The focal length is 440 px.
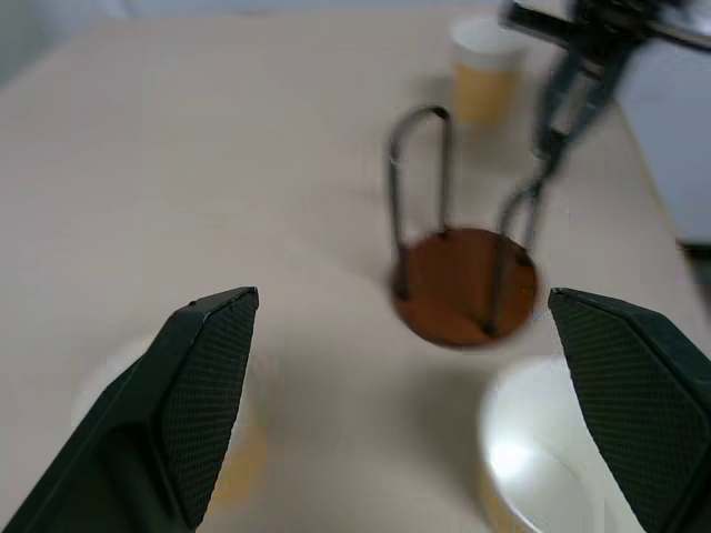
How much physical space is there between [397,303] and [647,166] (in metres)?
0.264

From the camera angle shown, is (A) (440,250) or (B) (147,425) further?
(A) (440,250)

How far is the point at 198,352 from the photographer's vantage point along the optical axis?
7.1cm

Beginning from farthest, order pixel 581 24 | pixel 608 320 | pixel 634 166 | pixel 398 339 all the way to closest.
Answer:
pixel 634 166
pixel 398 339
pixel 581 24
pixel 608 320

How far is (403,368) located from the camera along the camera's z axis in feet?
0.933

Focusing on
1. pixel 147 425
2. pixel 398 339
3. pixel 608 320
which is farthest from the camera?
pixel 398 339

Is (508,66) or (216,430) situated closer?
(216,430)

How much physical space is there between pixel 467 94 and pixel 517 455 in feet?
1.058

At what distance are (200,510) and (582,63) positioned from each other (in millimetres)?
252

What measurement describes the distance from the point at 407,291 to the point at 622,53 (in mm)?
181

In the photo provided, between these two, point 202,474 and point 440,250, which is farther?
point 440,250

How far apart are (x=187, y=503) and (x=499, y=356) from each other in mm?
247

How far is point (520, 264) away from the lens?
1.015 feet

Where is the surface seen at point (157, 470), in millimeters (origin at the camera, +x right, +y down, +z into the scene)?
(-28, 28, 61)

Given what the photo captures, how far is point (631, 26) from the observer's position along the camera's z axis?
211mm

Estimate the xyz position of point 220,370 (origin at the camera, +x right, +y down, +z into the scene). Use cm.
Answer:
(-2.5, 1.9, 8.0)

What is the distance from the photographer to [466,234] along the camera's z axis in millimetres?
333

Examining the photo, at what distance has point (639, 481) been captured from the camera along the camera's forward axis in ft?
0.234

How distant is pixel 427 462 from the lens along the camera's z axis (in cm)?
24.6

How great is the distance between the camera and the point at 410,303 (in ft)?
0.994

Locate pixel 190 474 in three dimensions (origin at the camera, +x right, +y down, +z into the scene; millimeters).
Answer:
(-26, 32, 68)

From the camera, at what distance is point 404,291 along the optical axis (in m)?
0.304

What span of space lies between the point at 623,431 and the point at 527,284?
0.237 meters
